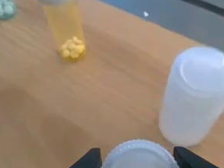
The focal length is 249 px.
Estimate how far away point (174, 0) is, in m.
1.696
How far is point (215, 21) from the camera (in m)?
1.596
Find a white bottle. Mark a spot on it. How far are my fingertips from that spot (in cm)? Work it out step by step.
Where the fingertips would meet: pixel (140, 157), depth ≈ 10.9 cm
White bottle: pixel (196, 93), depth ≈ 11.6 cm
Forward = object depth - fingertip depth = 11.6 - 10.9 = 0.7 cm
Right of the fingertips ≈ 2.7 cm
Down from the fingertips ≈ -2.9 cm
Straight-line distance = √(forward² + right² + down²) = √(0.7² + 2.7² + (-2.9)²) = 4.0 cm
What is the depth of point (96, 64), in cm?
19.7
